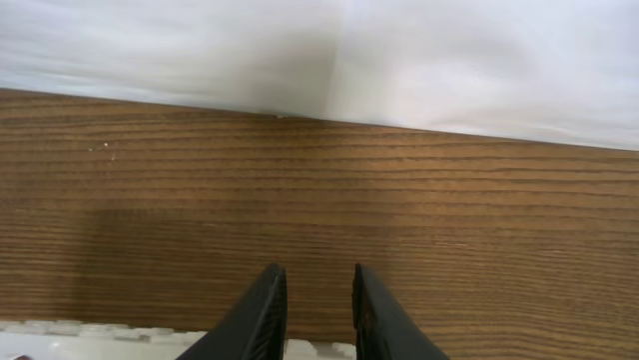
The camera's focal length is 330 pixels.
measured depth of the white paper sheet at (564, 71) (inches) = 7.7
